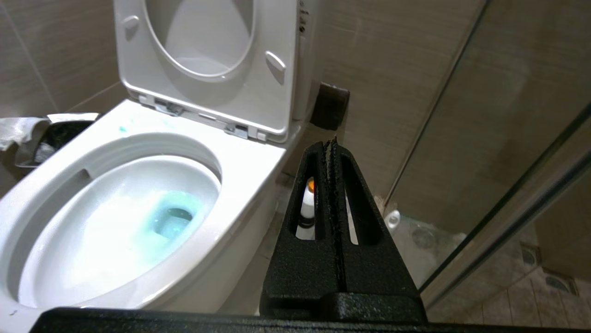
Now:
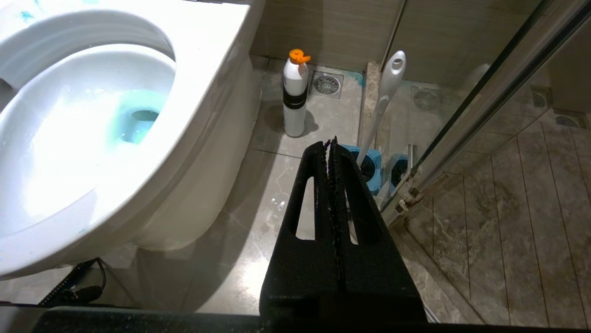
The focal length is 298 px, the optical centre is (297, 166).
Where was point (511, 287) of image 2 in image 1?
out of view
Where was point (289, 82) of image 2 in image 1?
[304, 206]
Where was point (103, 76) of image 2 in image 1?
[157, 177]
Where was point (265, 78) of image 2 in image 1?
[283, 193]
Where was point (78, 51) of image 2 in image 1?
[146, 156]
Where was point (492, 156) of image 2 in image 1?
[483, 305]
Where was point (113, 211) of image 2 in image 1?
[146, 303]
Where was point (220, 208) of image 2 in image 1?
[217, 309]
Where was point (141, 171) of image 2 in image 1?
[176, 272]
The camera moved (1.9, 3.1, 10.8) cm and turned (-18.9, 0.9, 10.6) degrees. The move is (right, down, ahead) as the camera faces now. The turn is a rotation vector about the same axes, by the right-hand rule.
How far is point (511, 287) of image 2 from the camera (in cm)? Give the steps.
Same point in image 1: out of view, so can't triangulate
Estimated depth ≈ 67.1 cm
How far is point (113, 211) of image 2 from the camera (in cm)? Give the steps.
Same point in image 1: (146, 303)
Lens distortion: small
Corrected for the turn = (146, 303) rotated by (18.9, -0.9, -10.6) degrees = (172, 220)
Disparity in x = 172 - 113 = 59 px
Pixels from centre = 172 - 297 = -125 px
Depth = (focal length × move right - pixels from centre × move ahead) / disparity = (298 × 1.9 - (-125) × 10.8) / 59 = (566.2 - (-1350)) / 59 = 1916.2 / 59 = 32.5 cm
